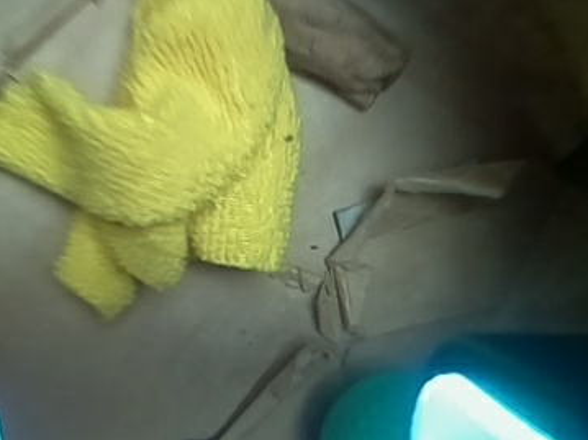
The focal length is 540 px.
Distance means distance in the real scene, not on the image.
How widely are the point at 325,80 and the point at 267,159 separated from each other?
0.041m

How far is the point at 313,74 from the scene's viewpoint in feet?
0.490

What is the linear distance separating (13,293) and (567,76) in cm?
16.1

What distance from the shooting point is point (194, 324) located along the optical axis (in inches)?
5.93

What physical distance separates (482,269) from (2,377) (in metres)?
0.138

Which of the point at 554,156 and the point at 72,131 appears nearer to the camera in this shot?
the point at 72,131

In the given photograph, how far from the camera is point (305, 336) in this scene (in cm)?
15.9

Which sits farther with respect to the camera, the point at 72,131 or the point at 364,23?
the point at 364,23

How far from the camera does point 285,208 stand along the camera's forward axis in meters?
0.125

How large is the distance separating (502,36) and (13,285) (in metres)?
0.149

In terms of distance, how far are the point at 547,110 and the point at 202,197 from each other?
109 mm

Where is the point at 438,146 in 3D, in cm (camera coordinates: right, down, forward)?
(4.1, -2.1, 16.4)

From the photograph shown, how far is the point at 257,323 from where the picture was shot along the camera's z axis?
156 millimetres

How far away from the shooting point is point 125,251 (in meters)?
0.113

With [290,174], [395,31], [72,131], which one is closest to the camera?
[72,131]

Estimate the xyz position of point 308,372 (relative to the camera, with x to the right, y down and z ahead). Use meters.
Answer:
(0.004, 0.043, 0.156)

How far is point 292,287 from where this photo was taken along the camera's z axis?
157mm

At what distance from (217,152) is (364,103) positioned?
0.204 feet

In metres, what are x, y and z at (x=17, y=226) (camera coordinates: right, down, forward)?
(-0.073, 0.002, 0.134)

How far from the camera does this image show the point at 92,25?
0.451 ft

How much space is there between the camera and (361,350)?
16.2cm

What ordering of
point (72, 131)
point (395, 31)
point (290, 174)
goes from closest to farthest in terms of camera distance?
1. point (72, 131)
2. point (290, 174)
3. point (395, 31)
